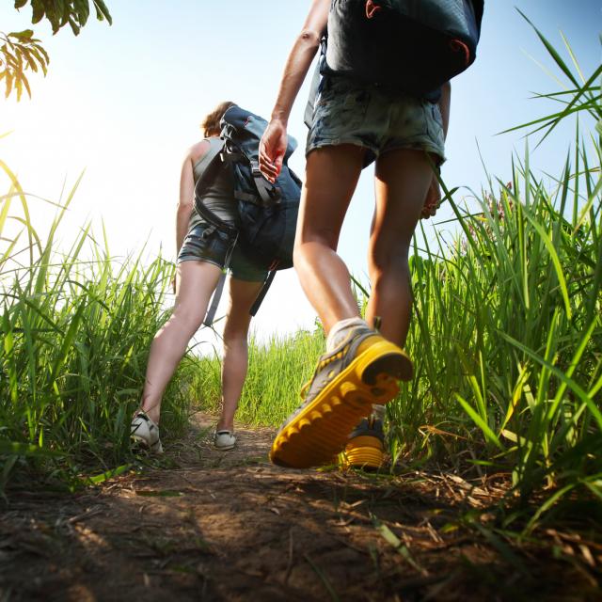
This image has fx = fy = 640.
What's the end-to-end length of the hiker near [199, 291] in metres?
1.52

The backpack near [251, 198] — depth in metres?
2.79

